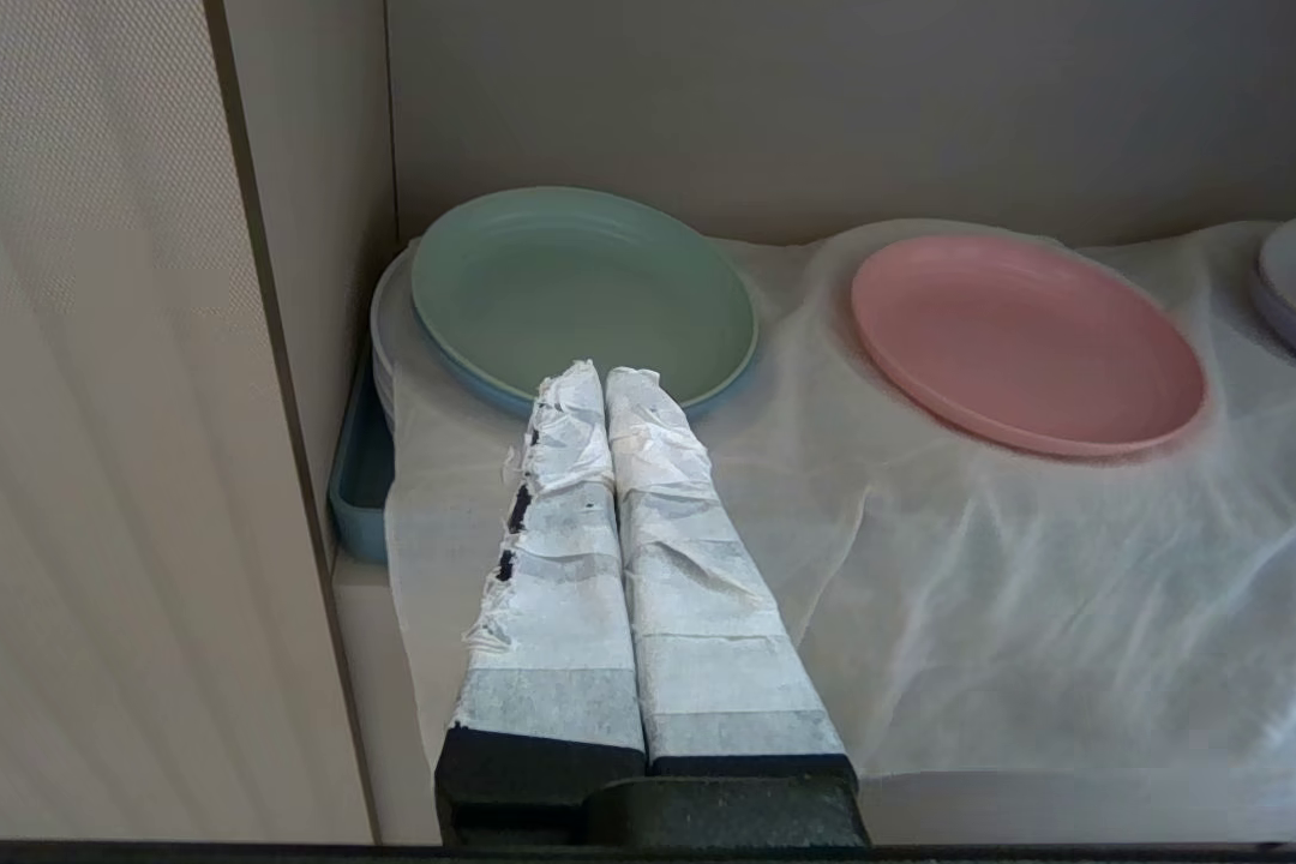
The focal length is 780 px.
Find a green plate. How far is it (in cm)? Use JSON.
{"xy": [565, 277], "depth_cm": 47.5}
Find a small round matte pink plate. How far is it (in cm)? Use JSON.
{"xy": [1019, 340], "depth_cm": 47.9}
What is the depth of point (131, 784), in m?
0.521
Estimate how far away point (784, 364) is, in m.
0.446
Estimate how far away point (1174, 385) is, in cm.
44.4
